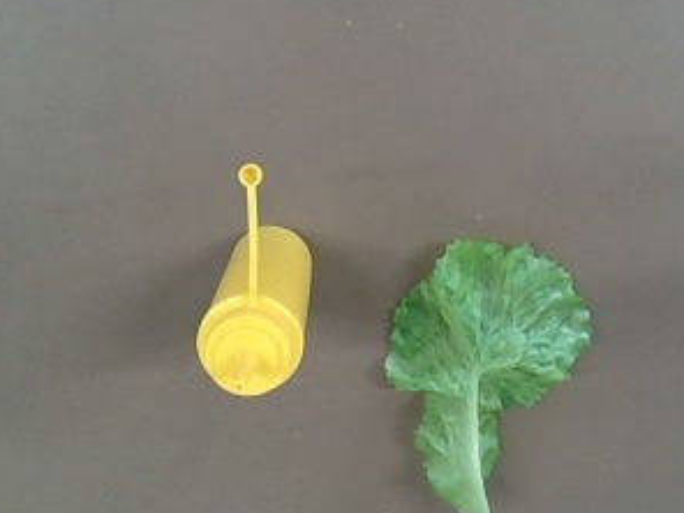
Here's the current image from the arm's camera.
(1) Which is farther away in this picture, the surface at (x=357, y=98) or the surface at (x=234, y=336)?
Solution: That's the surface at (x=357, y=98).
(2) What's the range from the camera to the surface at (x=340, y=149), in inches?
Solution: It's 20.4 inches away.
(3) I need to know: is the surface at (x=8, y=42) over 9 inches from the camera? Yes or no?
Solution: Yes
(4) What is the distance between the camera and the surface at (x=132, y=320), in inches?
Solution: I'd say 21.5 inches.
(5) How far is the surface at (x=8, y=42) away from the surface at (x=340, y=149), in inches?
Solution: About 7.8 inches, straight-line.
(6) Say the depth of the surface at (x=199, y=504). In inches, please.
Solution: The camera is 22.8 inches from the surface at (x=199, y=504).
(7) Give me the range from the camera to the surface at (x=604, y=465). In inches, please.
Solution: It's 22.6 inches away.
